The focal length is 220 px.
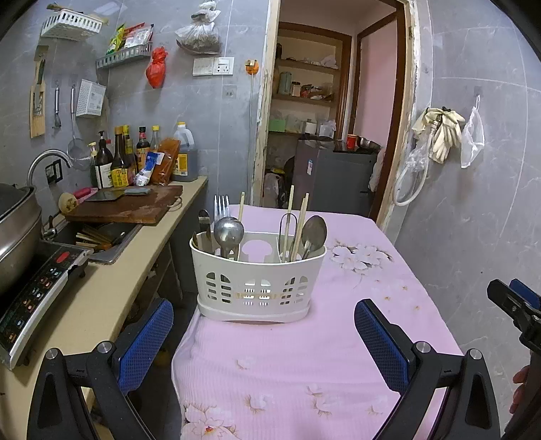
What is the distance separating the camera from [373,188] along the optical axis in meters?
1.38

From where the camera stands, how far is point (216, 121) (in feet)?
2.81

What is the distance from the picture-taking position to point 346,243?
0.57 m

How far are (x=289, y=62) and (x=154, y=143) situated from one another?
170.1cm

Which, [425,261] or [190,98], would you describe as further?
[425,261]

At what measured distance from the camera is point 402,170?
920 millimetres

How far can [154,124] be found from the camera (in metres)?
0.82

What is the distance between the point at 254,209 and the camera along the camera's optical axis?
0.66m

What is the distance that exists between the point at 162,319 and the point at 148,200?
624 mm

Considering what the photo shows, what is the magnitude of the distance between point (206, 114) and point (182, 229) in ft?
1.88

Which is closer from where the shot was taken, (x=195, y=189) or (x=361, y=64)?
(x=195, y=189)

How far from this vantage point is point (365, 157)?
4.429 feet

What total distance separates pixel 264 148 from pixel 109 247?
0.74 m

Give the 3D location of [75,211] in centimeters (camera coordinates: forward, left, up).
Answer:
(51.5, 64.1, 4.5)

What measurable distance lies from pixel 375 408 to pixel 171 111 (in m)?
1.11

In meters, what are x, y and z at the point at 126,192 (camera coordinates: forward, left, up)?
(0.635, 0.489, 0.104)

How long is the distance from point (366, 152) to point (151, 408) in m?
1.92

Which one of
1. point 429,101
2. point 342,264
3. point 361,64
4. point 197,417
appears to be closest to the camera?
point 197,417

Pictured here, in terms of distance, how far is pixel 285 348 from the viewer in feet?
0.93

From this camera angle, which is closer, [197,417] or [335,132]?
[197,417]

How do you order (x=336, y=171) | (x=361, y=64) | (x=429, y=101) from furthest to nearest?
(x=361, y=64) → (x=336, y=171) → (x=429, y=101)

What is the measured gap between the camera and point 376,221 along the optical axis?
1.18 meters

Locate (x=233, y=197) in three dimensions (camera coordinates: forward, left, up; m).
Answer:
(1.022, 0.174, 0.105)
